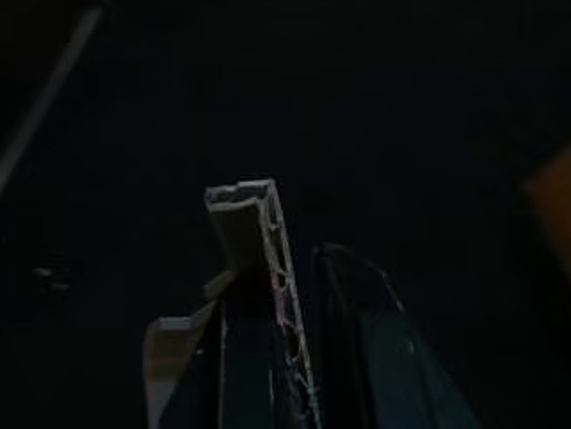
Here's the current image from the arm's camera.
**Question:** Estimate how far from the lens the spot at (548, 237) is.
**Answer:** Looks like 0.89m.

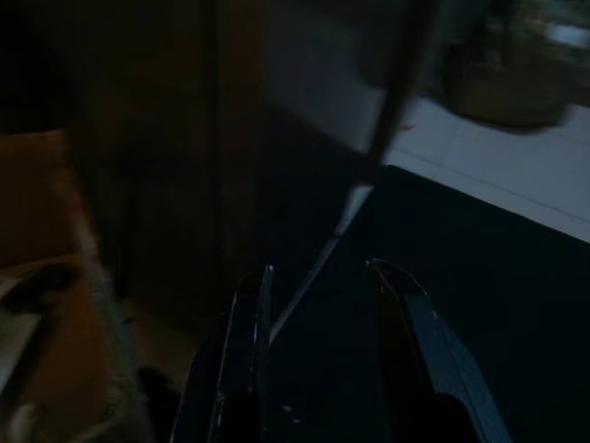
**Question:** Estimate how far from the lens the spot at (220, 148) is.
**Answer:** Looks like 0.42m.

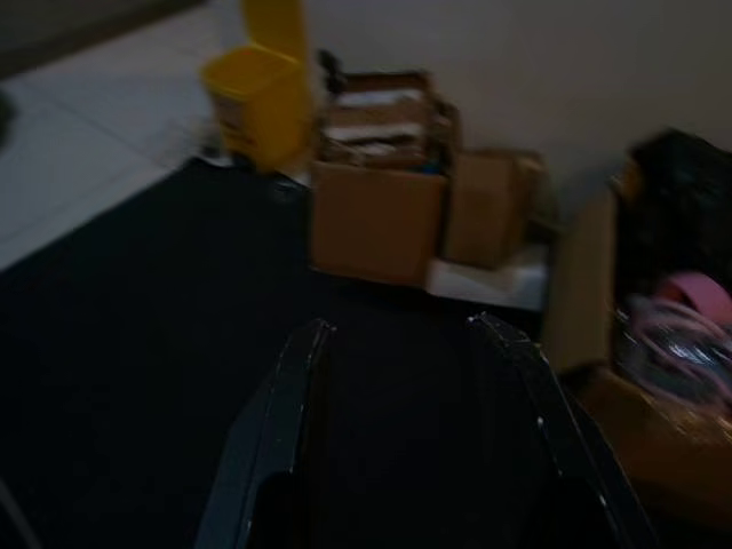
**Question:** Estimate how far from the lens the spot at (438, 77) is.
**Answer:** Looks like 0.99m.

